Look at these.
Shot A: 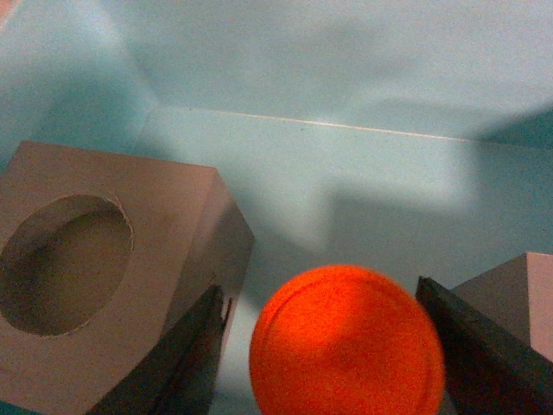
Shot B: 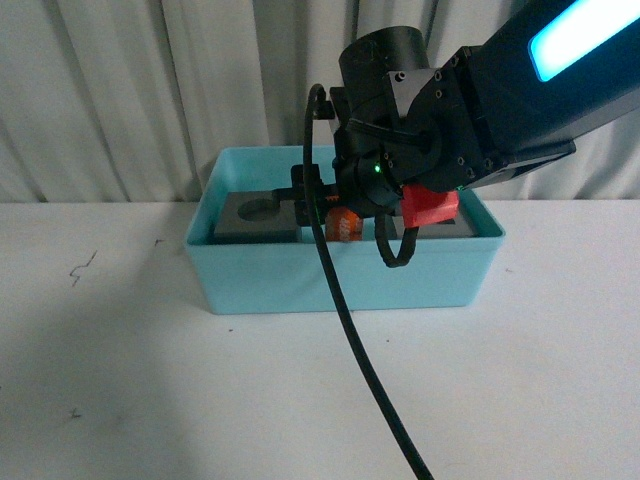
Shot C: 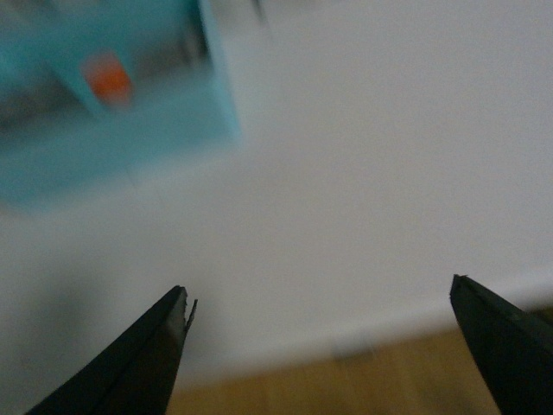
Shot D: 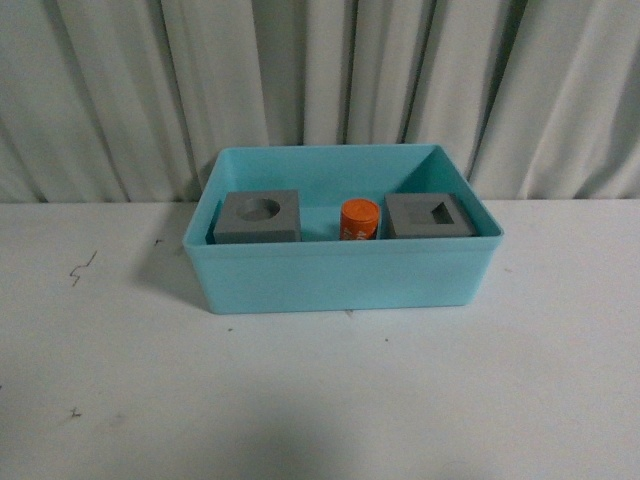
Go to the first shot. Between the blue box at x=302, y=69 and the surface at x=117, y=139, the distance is 5.2 inches.
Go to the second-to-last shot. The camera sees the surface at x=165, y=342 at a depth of 3.3 inches.
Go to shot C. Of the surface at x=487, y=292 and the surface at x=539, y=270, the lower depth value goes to the surface at x=487, y=292.
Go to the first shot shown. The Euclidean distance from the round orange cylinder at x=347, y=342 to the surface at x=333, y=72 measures 6.6 inches.
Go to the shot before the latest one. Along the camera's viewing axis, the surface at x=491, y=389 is 3.4 inches out.
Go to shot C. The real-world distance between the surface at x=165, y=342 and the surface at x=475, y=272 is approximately 12.1 inches.
